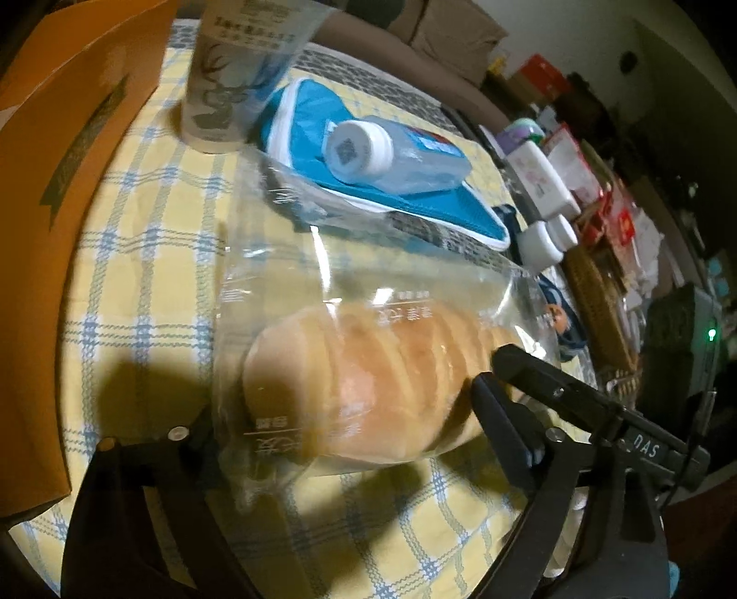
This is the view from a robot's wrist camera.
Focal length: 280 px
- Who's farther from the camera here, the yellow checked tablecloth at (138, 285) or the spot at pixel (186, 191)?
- the spot at pixel (186, 191)
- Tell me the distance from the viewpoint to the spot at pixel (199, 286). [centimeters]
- 12.1 centimeters
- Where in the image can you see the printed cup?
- (225, 92)
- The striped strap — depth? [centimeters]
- I don't see the striped strap anywhere in the frame.
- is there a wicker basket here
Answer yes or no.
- yes
